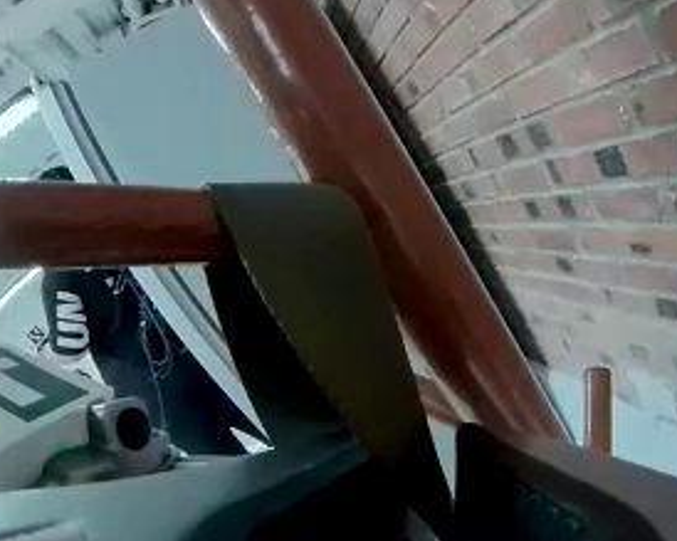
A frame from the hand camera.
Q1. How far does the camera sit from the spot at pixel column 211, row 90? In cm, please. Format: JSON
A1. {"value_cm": 64.5}

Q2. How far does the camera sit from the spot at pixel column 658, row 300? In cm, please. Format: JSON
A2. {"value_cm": 40.7}

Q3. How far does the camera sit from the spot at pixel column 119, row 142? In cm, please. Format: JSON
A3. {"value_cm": 63.1}

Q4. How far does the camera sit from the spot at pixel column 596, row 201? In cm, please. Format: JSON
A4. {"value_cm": 42.0}

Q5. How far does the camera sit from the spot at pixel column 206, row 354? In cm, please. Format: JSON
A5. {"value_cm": 69.9}

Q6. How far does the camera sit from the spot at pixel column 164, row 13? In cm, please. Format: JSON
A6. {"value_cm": 205.3}

